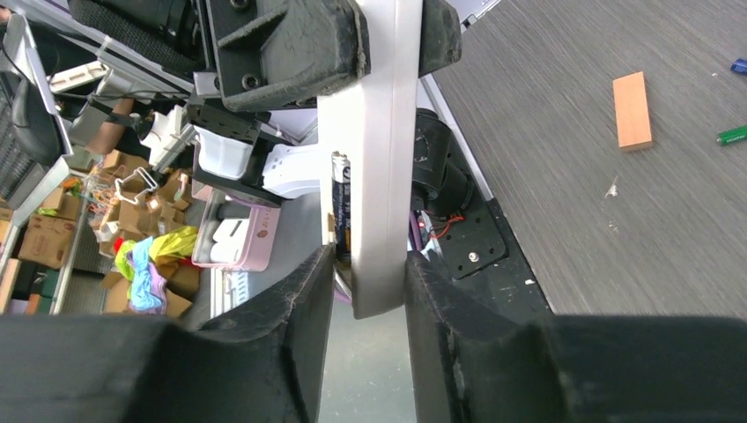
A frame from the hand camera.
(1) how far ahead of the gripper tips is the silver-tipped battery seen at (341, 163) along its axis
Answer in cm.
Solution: Around 1.0 cm to go.
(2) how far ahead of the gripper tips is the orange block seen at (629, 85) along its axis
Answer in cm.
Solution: Around 24.4 cm to go.
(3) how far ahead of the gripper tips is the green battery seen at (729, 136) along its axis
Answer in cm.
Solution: Around 16.1 cm to go.
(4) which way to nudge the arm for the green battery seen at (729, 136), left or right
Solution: Pretty sure it's right.
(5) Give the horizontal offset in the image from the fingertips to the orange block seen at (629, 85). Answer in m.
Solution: 0.246 m right, approximately.
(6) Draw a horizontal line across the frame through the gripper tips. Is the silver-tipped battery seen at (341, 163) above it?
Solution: Yes.
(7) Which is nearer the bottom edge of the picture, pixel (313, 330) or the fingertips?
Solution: Pixel (313, 330) is nearer the bottom of the picture than the fingertips.
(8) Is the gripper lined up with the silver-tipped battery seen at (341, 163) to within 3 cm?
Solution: No
